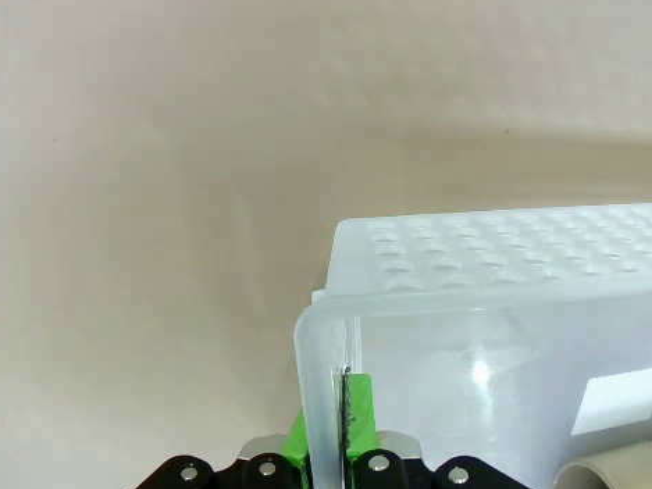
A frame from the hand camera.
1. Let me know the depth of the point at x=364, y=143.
about 184 mm
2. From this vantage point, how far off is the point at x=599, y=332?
about 200 mm
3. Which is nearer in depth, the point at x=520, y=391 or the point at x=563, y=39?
the point at x=563, y=39
